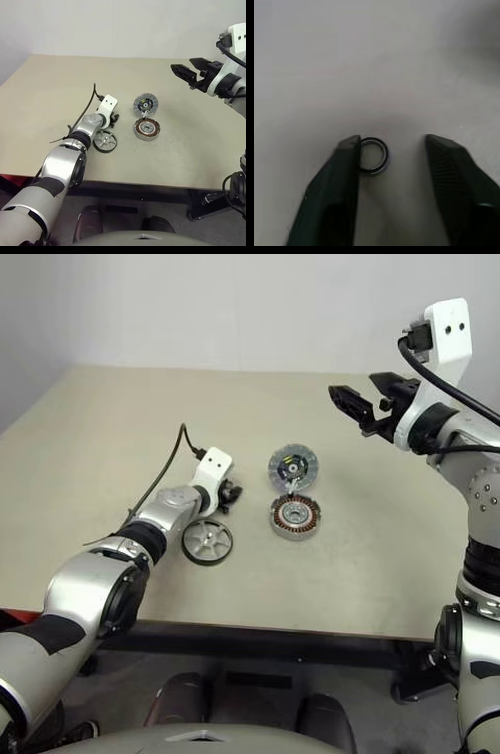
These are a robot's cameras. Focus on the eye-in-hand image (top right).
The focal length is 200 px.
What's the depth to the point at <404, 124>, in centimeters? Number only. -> 10.8
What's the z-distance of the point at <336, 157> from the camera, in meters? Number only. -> 0.073
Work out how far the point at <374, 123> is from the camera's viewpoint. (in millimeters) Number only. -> 110
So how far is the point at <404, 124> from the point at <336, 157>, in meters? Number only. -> 0.046
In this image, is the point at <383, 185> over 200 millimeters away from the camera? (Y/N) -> N
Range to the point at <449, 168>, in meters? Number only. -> 0.077
